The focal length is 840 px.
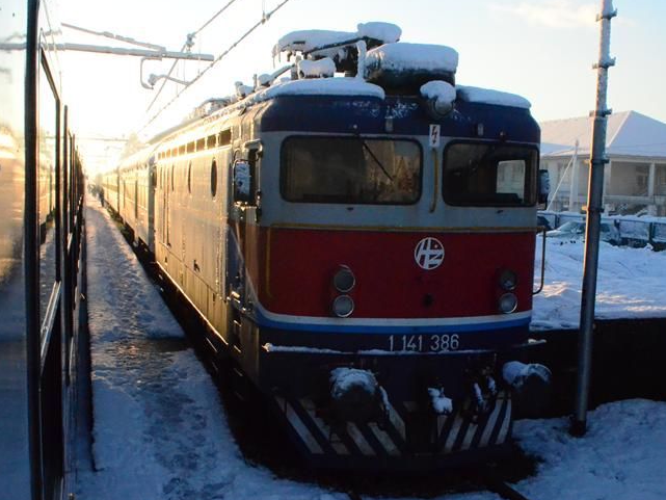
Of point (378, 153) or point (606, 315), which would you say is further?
point (606, 315)

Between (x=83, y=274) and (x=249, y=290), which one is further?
(x=83, y=274)

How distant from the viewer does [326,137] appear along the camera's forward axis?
6.76m

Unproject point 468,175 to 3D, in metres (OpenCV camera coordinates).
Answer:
(1.13, -0.63, 7.09)

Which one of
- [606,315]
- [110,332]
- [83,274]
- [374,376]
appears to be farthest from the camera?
[83,274]

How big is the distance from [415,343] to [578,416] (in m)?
2.53

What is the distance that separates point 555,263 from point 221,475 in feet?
47.3

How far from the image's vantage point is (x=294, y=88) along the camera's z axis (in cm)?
676

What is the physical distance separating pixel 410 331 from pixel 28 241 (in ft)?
16.4

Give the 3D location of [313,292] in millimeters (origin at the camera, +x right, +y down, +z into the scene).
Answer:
(-158, 342, 6730)

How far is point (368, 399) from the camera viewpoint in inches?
252

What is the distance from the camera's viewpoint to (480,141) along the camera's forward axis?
7.09 meters

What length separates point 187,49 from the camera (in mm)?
20052

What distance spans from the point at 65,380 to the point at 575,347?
638 cm

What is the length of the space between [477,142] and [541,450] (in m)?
3.05

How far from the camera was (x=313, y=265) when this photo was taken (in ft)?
22.0

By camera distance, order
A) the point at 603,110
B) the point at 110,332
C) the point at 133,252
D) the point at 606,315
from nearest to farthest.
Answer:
the point at 603,110 → the point at 606,315 → the point at 110,332 → the point at 133,252

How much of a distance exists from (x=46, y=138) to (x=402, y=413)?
15.2 feet

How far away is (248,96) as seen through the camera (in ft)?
27.5

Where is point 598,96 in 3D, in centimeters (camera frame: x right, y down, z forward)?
(251, -145, 801)

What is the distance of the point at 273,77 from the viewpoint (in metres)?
8.72

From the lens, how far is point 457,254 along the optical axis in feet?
23.0

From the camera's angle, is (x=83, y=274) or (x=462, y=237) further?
(x=83, y=274)
